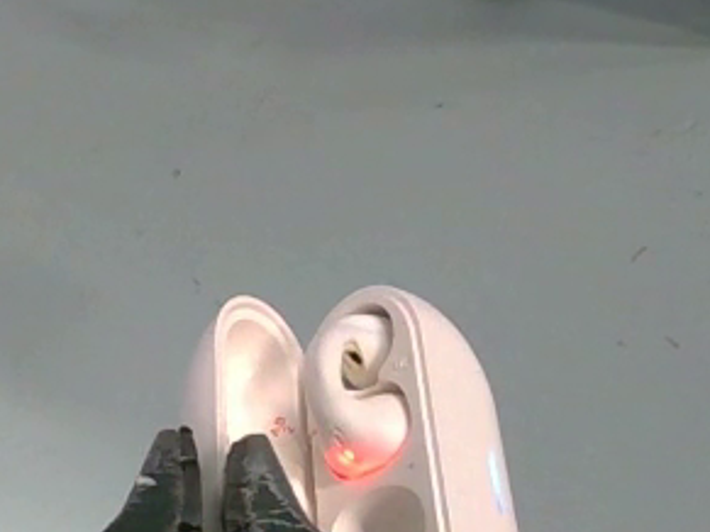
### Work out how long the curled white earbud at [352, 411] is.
24 millimeters

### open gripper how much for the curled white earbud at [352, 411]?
12 millimeters

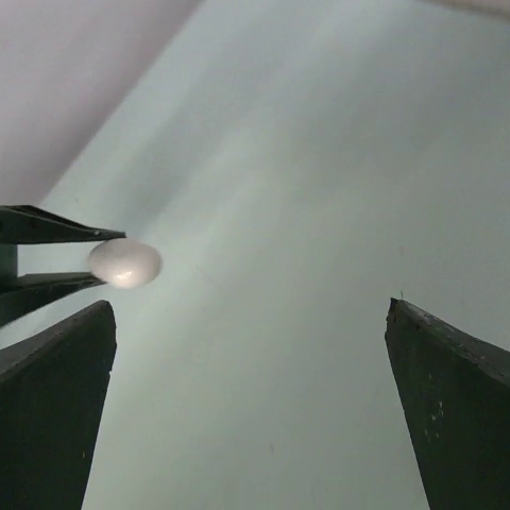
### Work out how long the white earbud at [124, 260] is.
50 millimeters

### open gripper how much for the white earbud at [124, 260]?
35 millimeters

